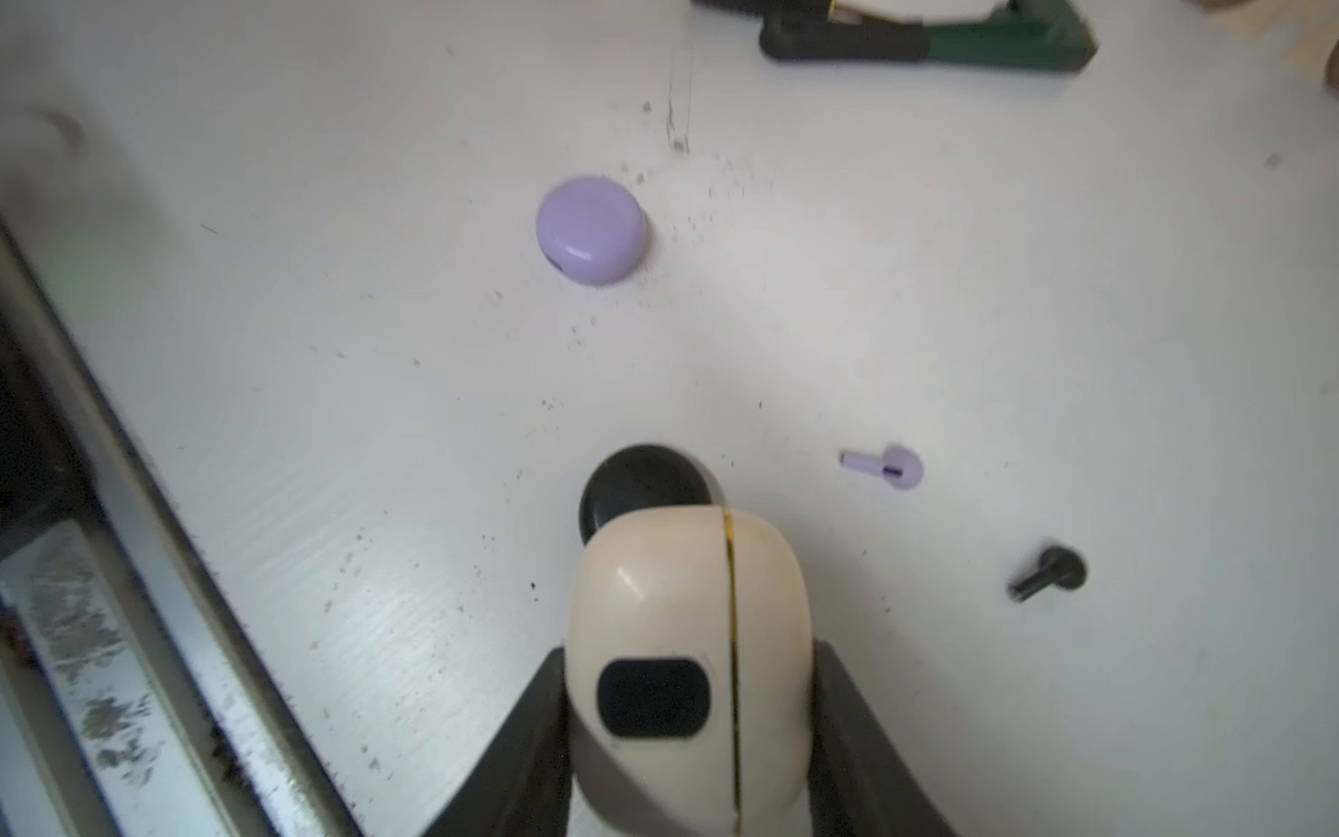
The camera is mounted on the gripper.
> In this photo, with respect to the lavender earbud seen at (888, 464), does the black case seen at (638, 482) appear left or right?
left
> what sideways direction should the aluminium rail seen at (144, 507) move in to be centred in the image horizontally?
right
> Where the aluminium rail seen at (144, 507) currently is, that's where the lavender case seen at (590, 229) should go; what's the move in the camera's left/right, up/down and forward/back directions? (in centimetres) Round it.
left by 15, down by 11, back by 4
